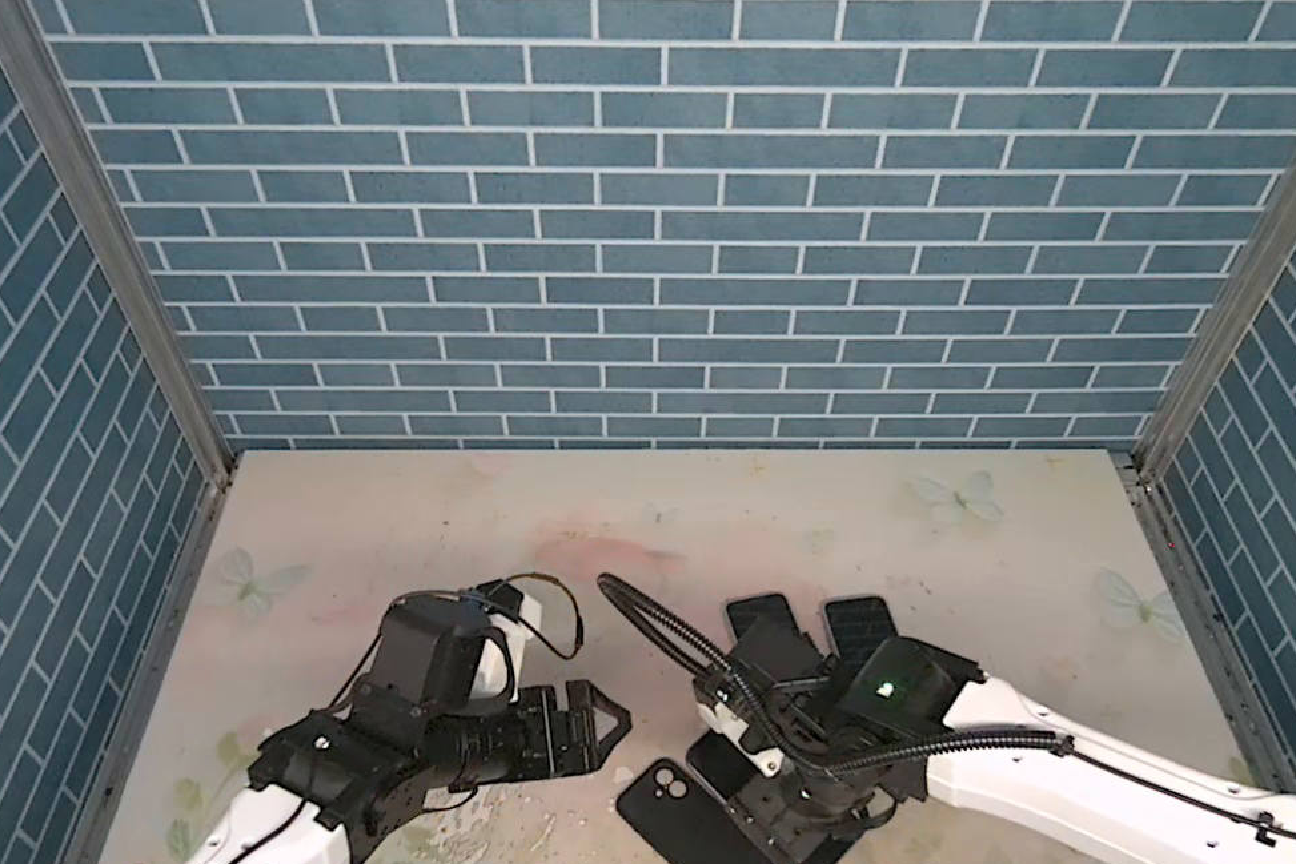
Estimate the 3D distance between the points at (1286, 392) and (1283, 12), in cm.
36.4
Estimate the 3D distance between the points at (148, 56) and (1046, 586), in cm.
105.9
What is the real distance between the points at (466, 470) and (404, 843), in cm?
49.1
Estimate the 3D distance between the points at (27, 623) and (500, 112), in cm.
64.1
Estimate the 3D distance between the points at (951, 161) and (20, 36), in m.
0.85
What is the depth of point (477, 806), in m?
0.94
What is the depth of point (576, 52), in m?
0.88
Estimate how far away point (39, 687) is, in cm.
91.2
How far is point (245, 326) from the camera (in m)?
1.12
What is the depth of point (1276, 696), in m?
1.04
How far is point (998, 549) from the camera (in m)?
1.17
